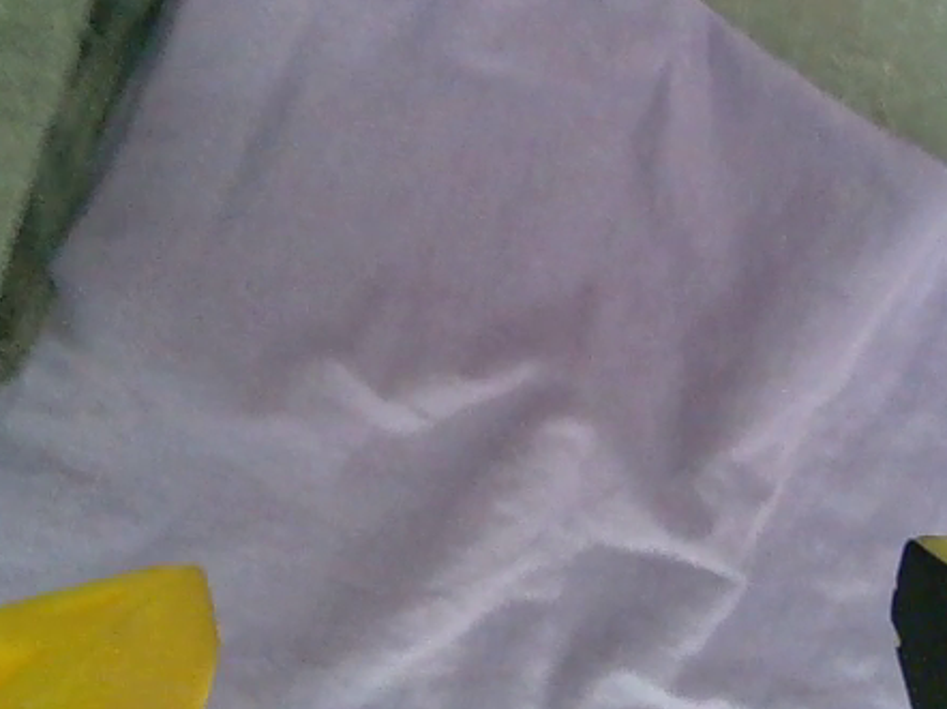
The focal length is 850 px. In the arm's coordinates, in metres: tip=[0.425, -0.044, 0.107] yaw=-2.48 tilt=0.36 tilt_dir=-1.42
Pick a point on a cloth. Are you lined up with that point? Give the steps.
Cloth: pixel (547, 365)
Spot straight below the gripper: (476, 375)
Offset right in the image ≈ 0.016 m
Offset up in the image ≈ 0.001 m
Image right, in the arm's axes = (cos(yaw), sin(yaw)) = (cos(-2.48), sin(-2.48)) = (-0.789, -0.614)
Image up, in the arm's axes = (-sin(yaw), cos(yaw)) = (0.614, -0.789)
Move = offset right · image right + offset up · image up = 0.016 · (-0.789, -0.614) + 0.001 · (0.614, -0.789) = (-0.012, -0.011) m
New position = tip + move = (0.425, -0.044) + (-0.012, -0.011) = (0.413, -0.055) m
Distance to move = √((-0.012)² + (-0.011)²) = 0.016 m
Lined up (within 0.02 m)? 0.016 < 0.02, so yes
